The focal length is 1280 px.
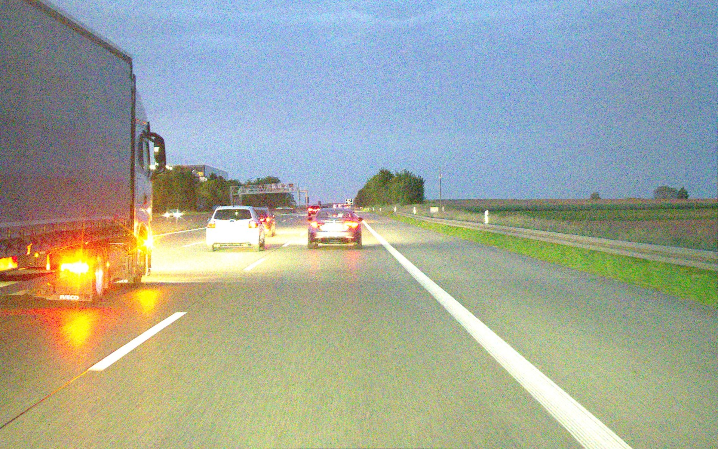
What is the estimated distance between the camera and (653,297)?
69.3 ft

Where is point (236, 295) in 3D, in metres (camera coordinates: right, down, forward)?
(-1.96, 1.23, 20.96)

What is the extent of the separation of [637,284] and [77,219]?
39.4 ft

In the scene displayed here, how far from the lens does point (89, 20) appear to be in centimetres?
1754

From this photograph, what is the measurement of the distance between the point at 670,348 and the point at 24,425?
24.4 ft

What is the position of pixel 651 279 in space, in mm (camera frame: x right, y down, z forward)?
(5719, 1147, 24887)

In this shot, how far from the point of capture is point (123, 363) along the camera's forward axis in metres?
12.1

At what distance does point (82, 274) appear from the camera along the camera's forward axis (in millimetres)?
17506

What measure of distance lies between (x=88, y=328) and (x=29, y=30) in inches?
142

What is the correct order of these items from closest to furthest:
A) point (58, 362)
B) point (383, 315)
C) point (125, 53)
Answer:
point (58, 362) < point (383, 315) < point (125, 53)

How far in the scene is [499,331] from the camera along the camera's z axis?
606 inches

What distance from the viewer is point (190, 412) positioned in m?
9.49

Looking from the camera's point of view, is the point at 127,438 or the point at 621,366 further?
the point at 621,366

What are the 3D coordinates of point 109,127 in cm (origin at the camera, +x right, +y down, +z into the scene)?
(-367, -137, 1904)

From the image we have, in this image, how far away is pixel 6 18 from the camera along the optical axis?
44.7ft

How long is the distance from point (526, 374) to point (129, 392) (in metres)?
3.55

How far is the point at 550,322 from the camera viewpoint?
54.3 feet

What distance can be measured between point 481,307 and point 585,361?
20.9 ft

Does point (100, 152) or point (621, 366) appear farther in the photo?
point (100, 152)

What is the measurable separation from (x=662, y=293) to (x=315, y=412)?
1395 centimetres

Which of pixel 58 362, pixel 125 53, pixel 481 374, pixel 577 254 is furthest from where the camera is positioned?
pixel 577 254

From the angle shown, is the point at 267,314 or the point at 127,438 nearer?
the point at 127,438

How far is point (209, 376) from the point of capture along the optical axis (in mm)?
11321
